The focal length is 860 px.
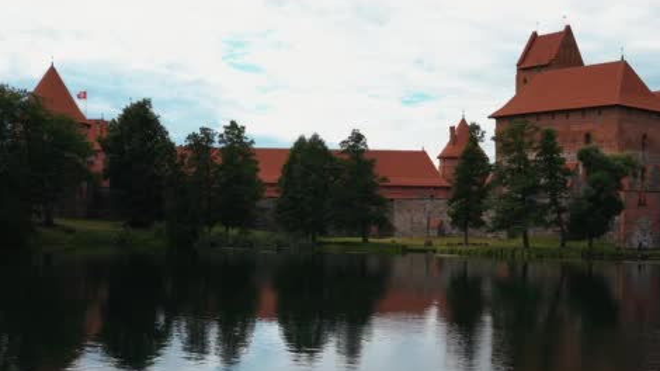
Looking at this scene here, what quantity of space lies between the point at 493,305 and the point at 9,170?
1361 inches

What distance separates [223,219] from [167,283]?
31482 millimetres

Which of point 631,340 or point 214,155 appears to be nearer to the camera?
point 631,340

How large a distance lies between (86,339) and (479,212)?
149 ft

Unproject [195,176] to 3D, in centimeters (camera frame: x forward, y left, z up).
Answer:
(6125, 945, 64)

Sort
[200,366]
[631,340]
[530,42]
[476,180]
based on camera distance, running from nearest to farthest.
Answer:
[200,366]
[631,340]
[476,180]
[530,42]

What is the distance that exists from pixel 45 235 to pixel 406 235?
101 ft

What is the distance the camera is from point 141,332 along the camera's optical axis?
62.4 ft

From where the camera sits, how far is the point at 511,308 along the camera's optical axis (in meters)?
24.6

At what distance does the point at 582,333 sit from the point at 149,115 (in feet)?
161

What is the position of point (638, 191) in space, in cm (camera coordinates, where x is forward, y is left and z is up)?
(5699, -2056, -42)

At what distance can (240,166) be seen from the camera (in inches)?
2443

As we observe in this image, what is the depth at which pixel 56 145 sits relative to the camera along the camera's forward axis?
53824 millimetres

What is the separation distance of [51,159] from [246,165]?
570 inches

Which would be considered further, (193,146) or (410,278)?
(193,146)

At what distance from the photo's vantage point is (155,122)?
6450 cm

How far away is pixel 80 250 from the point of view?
48.4 meters

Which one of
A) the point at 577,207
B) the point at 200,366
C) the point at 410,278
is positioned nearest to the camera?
the point at 200,366

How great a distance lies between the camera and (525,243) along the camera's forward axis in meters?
54.4

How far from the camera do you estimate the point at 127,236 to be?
55.4m

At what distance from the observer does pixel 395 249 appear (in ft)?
186

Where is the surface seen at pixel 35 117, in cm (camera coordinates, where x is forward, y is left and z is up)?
(5285, 1777, 411)

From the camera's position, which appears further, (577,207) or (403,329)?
(577,207)
